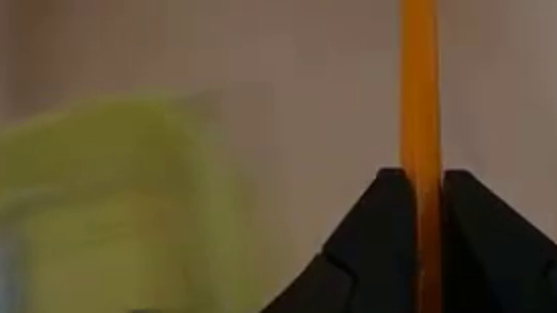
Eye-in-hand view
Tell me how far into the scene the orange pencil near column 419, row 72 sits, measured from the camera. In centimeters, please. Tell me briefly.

Somewhere near 11.7 cm.

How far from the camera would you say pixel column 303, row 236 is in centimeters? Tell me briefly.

Estimated at 19.0 cm.

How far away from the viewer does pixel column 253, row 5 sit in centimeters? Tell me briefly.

It's roughly 21.5 cm from the lens.

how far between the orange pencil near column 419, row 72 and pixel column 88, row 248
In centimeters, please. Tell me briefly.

The distance is about 12.5 cm.

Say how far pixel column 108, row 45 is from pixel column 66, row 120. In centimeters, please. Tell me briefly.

Best guess: 2.8 cm.

